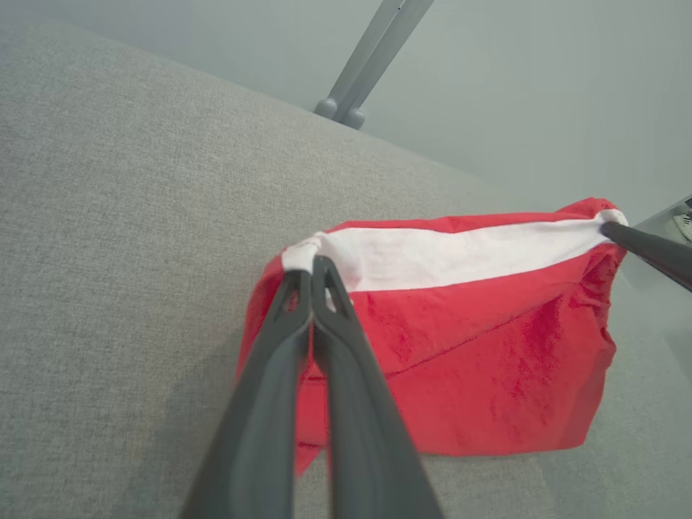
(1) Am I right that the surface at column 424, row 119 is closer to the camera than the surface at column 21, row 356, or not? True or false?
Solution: False.
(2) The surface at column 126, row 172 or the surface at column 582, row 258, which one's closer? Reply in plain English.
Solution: Of the surface at column 126, row 172 and the surface at column 582, row 258, the one nearer the lens is the surface at column 126, row 172.
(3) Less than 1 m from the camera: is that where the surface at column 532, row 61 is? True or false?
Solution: True.
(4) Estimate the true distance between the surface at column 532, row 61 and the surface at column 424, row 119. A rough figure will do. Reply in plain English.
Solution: The straight-line distance between the surface at column 532, row 61 and the surface at column 424, row 119 is 0.21 m.
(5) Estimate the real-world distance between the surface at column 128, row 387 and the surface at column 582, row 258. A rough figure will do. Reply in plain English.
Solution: Measured in 3D, the distance from the surface at column 128, row 387 to the surface at column 582, row 258 is 0.28 m.
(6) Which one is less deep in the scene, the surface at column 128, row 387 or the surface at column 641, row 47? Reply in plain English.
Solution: Of the surface at column 128, row 387 and the surface at column 641, row 47, the camera is closer to the surface at column 128, row 387.
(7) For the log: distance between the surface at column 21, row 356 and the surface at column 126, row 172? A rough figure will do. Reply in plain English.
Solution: As the crow flies, the surface at column 21, row 356 to the surface at column 126, row 172 is 0.12 m.
